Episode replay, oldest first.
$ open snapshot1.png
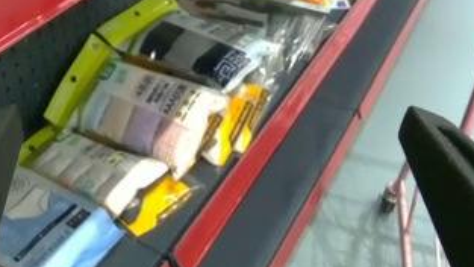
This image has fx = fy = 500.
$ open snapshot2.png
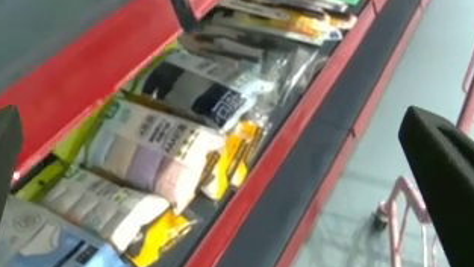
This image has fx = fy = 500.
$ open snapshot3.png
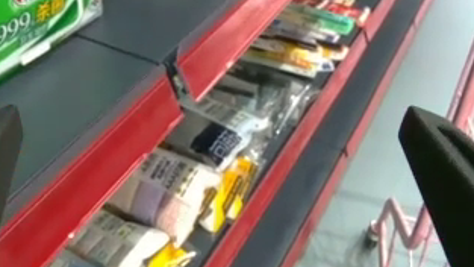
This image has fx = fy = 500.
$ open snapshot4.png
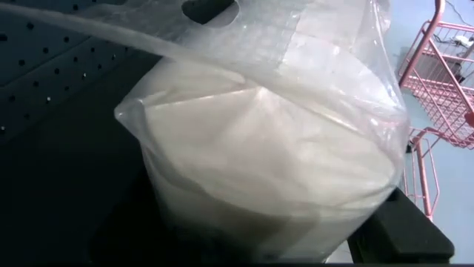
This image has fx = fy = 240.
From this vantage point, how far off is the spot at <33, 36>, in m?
0.235 m
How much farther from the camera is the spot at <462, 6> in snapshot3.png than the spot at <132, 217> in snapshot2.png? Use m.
1.640 m
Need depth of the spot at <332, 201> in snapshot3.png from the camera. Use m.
1.464 m
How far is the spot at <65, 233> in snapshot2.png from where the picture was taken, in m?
0.615 m
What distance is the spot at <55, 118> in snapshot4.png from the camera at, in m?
0.272 m
